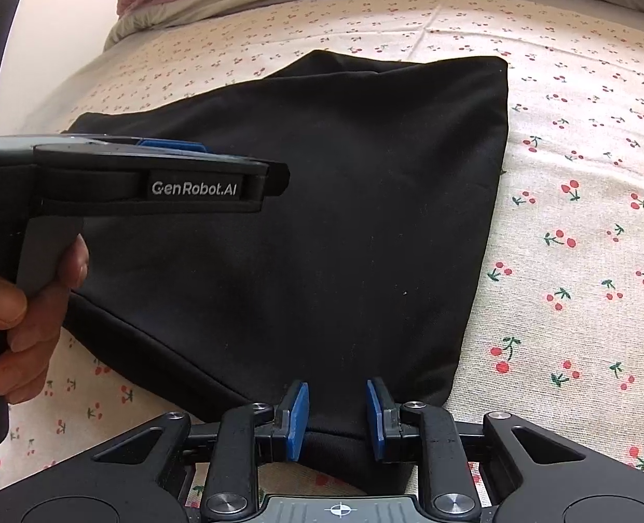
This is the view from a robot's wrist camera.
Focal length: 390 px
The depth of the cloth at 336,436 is 133mm.
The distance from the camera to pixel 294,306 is 175mm.
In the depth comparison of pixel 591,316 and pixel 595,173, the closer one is pixel 591,316.
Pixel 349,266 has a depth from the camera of 184mm.
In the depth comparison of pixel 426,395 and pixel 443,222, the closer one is pixel 426,395.
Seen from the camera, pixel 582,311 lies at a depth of 159mm.
